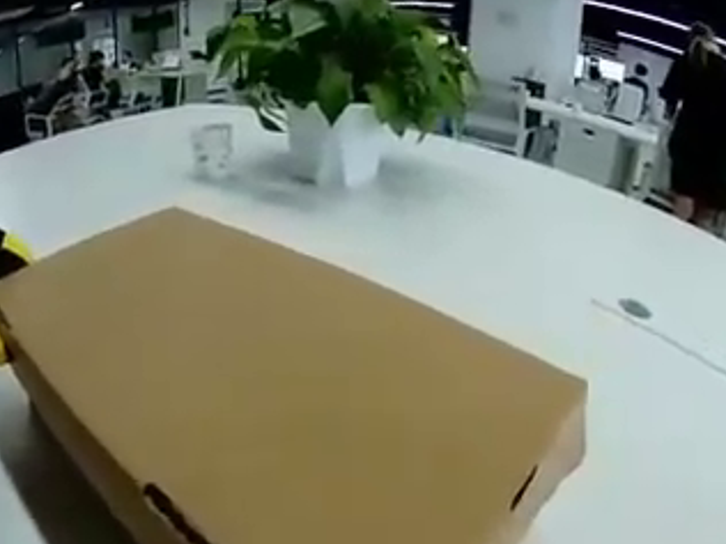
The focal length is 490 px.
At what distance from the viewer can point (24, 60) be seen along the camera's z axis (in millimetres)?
4912

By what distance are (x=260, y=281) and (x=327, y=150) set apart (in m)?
0.499

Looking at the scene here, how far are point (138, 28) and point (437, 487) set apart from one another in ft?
24.088

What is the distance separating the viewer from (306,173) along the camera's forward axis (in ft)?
2.406

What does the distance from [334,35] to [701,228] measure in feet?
8.679

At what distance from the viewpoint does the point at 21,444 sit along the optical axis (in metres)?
0.236

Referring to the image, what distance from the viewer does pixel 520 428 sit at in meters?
0.145

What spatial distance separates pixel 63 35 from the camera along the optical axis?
5.144 m

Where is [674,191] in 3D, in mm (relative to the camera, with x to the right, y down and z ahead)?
(1768, -551, 2354)

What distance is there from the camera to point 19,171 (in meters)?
0.910

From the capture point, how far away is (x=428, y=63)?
0.604m

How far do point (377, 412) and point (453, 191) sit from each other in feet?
2.116

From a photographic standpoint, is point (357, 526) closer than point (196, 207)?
Yes

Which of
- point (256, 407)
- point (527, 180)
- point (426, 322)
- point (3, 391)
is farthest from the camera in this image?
point (527, 180)

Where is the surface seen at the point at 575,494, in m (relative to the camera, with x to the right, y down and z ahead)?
(0.128, 0.122, 0.242)

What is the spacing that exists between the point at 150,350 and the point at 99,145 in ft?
3.701

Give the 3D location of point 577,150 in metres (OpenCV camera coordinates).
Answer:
(1.377, -0.836, 2.869)

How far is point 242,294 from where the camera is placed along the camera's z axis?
0.212 meters

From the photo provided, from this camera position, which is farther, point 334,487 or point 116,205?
point 116,205

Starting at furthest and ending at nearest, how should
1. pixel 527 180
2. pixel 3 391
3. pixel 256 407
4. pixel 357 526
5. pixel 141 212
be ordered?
pixel 527 180 > pixel 141 212 > pixel 3 391 > pixel 256 407 > pixel 357 526

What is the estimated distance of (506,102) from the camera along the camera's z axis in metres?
3.092

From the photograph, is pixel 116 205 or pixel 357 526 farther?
pixel 116 205

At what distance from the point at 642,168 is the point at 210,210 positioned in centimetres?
308.4
